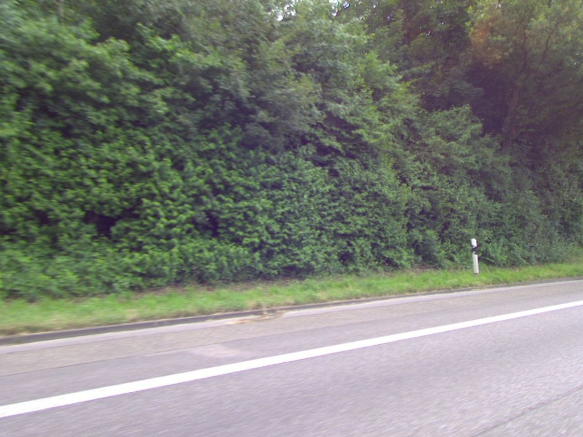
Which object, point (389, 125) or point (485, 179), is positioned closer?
point (389, 125)

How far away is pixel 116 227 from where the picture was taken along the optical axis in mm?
10884

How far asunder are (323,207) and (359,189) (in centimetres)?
171

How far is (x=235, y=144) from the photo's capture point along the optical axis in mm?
12536

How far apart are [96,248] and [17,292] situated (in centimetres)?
176

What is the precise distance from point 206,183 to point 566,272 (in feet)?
45.5

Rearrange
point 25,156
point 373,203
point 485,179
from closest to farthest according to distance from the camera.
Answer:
point 25,156, point 373,203, point 485,179

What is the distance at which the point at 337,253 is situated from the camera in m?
15.2

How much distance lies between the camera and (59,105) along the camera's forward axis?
1061cm

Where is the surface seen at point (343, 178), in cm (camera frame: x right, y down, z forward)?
(146, -108, 1443)

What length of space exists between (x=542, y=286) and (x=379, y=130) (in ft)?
21.3

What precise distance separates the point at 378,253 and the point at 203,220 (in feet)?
17.6

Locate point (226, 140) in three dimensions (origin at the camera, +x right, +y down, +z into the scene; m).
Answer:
(-1.51, -1.78, 12.32)

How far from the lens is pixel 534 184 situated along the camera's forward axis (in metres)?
24.7

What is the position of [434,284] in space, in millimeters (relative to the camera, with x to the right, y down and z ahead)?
(3708, 1639, 13123)

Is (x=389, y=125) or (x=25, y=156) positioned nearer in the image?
(x=25, y=156)

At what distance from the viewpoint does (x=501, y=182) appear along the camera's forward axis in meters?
21.3

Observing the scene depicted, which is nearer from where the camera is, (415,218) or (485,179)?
(415,218)

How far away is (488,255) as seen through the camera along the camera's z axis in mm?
19277

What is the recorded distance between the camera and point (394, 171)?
1684 centimetres

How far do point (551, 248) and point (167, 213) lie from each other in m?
18.6

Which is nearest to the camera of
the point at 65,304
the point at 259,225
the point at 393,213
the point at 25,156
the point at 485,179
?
the point at 65,304

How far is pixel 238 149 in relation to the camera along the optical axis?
41.0 ft
